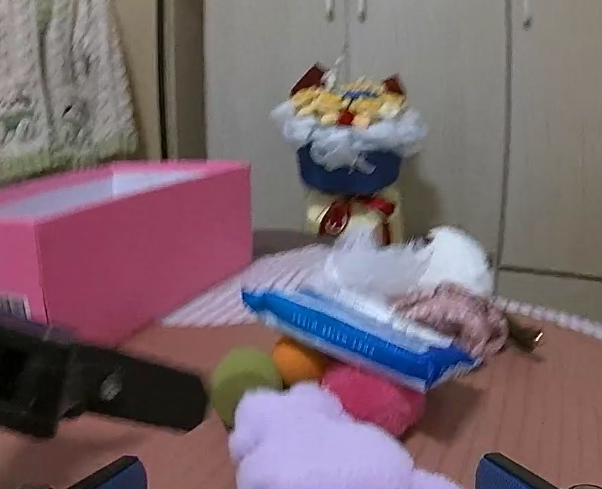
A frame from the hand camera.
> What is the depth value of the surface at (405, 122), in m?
0.862
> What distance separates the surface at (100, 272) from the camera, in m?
0.338
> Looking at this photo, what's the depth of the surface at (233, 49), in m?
1.147
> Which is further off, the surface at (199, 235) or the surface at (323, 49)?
surface at (323, 49)
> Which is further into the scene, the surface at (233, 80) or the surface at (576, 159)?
surface at (233, 80)
